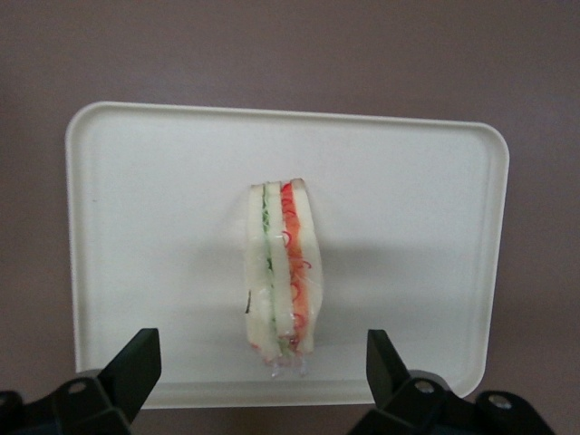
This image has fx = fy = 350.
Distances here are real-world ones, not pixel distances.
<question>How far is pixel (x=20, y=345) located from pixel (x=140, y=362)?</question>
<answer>10.1 in.</answer>
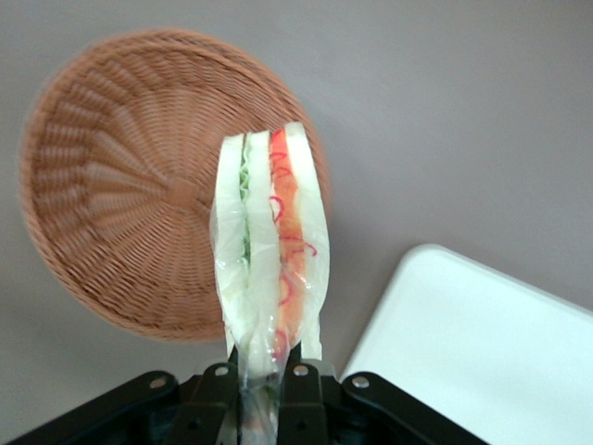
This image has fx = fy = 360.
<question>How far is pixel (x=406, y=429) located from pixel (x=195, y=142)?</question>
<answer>13.2 in.</answer>
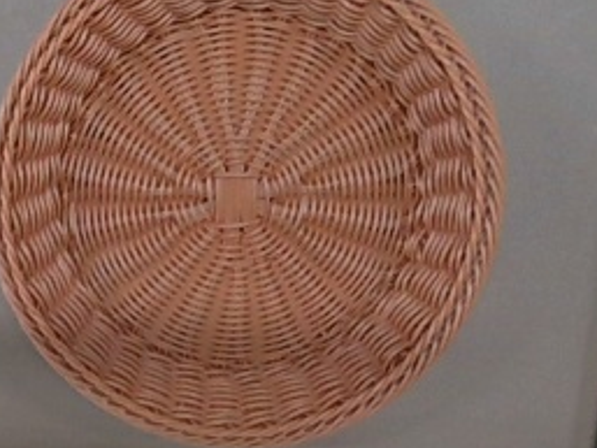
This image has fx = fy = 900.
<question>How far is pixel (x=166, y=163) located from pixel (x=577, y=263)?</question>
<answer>10.5 in.</answer>
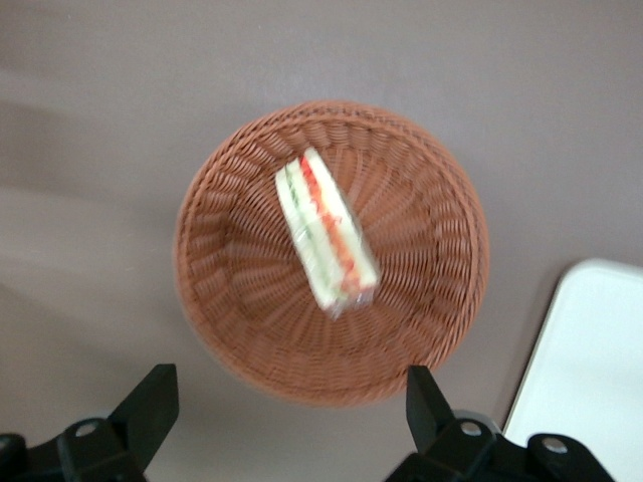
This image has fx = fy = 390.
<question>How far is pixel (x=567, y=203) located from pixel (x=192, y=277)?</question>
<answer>15.2 in.</answer>
